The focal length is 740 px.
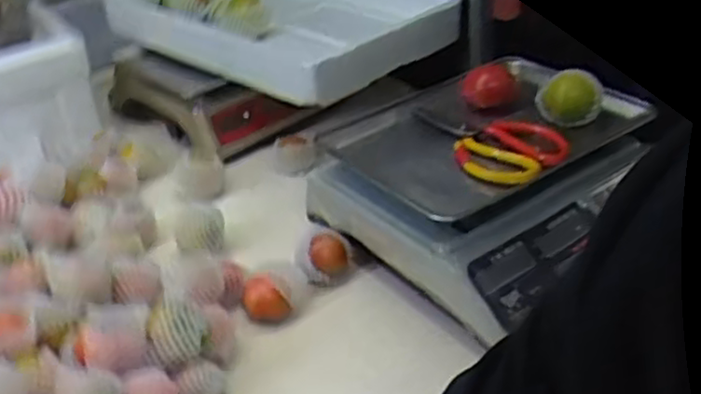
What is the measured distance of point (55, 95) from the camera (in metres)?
1.139

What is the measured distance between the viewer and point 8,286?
707 millimetres

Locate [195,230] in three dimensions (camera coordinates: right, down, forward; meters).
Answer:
(-0.188, 0.041, 0.899)

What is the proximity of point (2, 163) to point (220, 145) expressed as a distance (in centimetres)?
34.8

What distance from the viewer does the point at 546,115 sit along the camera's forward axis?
892 mm

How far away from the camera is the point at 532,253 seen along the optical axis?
0.746 metres

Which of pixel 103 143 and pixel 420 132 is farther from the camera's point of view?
pixel 103 143

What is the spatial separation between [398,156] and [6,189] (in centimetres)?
45.9

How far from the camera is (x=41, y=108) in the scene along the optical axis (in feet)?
3.727

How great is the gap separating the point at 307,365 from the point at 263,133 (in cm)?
47.6

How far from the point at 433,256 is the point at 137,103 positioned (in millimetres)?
703

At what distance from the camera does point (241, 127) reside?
1.113 m

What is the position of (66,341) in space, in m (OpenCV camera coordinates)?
(-0.268, 0.136, 0.699)

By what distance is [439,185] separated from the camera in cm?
79.8

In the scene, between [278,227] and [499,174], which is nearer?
[499,174]

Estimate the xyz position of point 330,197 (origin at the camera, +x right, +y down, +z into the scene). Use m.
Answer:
(-0.023, 0.000, 0.861)

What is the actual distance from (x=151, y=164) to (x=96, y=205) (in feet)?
0.668

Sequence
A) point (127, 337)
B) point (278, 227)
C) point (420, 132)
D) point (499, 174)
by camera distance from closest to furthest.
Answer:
point (127, 337) < point (499, 174) < point (420, 132) < point (278, 227)

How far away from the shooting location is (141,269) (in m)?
0.785

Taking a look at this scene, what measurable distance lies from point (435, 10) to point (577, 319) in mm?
782

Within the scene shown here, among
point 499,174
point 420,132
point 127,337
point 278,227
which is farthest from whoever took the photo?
point 278,227

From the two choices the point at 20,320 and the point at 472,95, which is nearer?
the point at 20,320

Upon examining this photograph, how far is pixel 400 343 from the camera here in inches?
29.53
